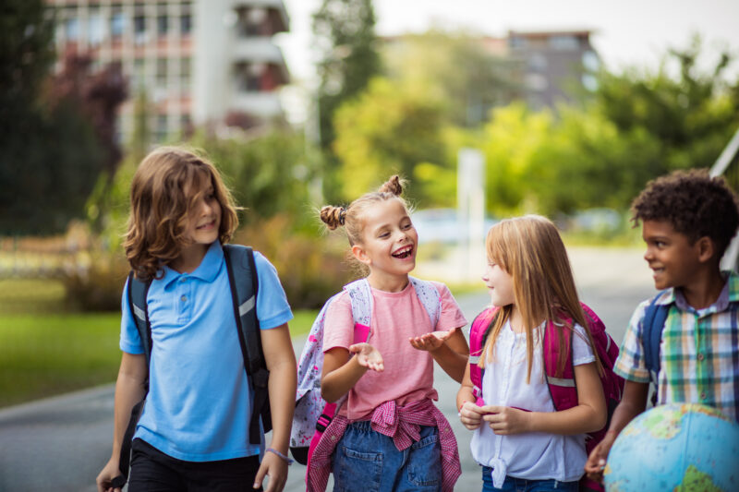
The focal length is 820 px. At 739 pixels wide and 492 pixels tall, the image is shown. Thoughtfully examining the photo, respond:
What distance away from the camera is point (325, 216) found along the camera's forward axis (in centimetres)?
341

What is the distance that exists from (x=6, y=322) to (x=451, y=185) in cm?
3300

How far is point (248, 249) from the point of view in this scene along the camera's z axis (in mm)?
3035

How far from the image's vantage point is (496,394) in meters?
2.86

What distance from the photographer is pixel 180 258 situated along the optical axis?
119 inches

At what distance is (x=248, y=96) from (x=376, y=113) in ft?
35.9

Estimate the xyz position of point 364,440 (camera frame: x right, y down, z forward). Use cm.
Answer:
(-2, 72, 303)

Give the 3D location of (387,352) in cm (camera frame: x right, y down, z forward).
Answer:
(7, 40, 307)

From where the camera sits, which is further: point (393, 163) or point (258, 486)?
point (393, 163)

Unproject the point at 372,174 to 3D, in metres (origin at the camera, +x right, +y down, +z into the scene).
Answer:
(0.19, -4.30, 49.12)

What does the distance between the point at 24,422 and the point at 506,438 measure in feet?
17.4

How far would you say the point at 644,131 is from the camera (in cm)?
2373

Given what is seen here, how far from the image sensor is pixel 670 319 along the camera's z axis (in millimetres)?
2582

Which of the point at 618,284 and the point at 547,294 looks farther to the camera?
the point at 618,284

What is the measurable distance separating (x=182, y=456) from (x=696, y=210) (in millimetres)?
1889

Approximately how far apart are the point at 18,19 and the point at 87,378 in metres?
5.05

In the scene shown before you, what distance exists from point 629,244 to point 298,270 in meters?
26.9

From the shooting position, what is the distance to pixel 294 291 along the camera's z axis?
15008 millimetres

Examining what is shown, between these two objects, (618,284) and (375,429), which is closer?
(375,429)

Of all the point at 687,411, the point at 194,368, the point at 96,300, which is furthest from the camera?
the point at 96,300

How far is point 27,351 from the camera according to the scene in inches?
446

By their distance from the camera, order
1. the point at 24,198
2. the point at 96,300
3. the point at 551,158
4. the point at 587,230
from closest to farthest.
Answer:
the point at 24,198 < the point at 96,300 < the point at 551,158 < the point at 587,230

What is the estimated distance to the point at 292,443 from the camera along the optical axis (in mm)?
3230
